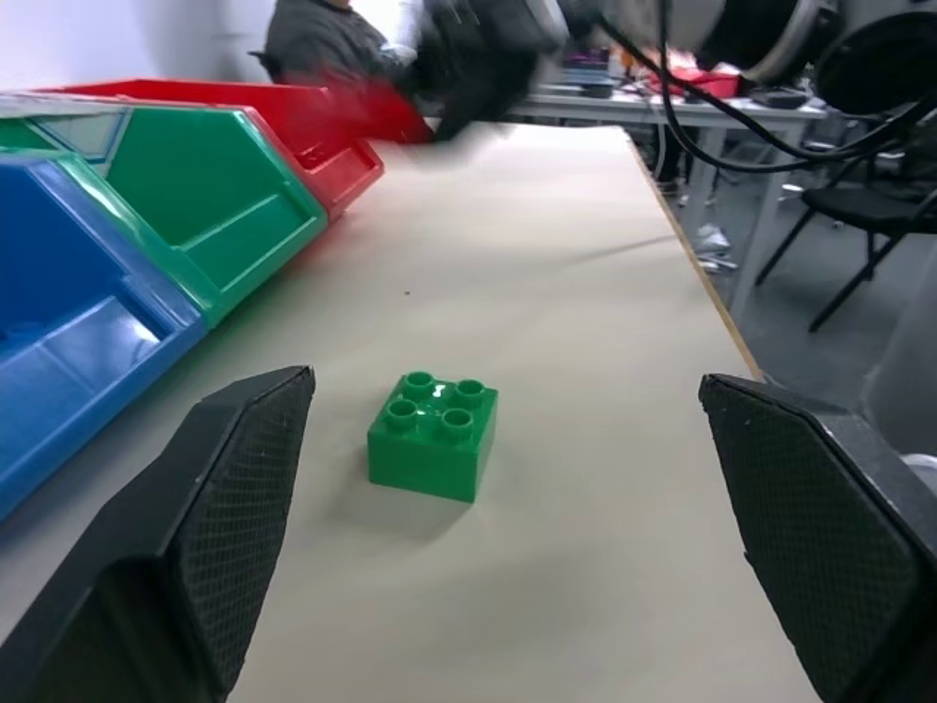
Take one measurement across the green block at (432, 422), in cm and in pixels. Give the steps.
Real size ≈ 3.5 cm
Edges: (419, 491), (441, 382)
Size in pixels = √((441 - 419)² + (491 - 382)²) = 111 px
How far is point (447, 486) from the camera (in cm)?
16.7
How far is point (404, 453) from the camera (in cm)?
16.4
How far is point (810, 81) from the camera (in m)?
0.31
